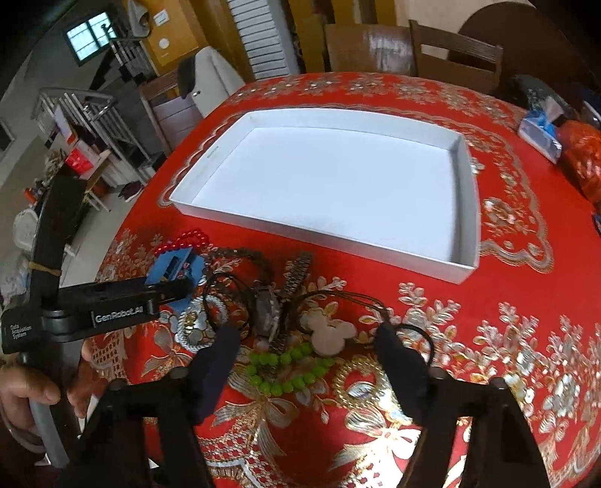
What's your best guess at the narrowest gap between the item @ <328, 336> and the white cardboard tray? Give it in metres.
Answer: Around 0.05 metres
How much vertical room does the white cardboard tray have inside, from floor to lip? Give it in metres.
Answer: Around 0.03 metres
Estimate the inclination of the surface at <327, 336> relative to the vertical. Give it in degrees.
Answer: Around 72 deg
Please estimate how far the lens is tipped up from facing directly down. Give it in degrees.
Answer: Around 34 deg
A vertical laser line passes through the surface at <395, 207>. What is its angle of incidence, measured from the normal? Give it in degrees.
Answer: Around 0 deg
